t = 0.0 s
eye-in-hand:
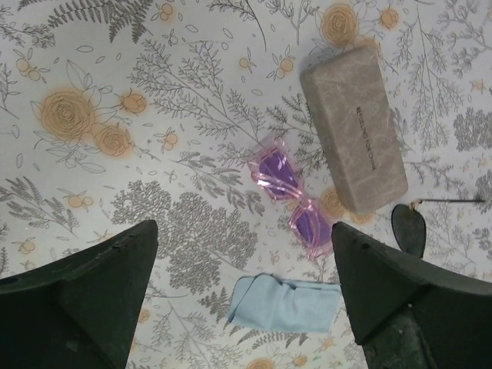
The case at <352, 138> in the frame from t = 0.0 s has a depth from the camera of 0.288 meters.
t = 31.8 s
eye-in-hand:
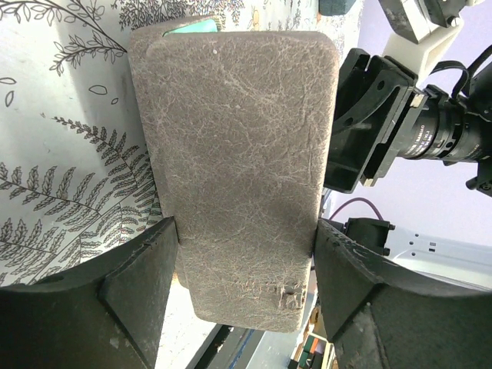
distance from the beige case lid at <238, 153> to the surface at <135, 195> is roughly 0.072 meters
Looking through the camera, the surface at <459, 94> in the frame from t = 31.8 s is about 0.255 meters away.
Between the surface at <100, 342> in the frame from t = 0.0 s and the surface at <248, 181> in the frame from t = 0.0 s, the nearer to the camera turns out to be the surface at <100, 342> in the frame from t = 0.0 s.
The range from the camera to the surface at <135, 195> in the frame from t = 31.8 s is 0.159 meters.
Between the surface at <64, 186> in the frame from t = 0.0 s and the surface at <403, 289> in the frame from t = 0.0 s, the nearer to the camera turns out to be the surface at <403, 289> in the frame from t = 0.0 s.
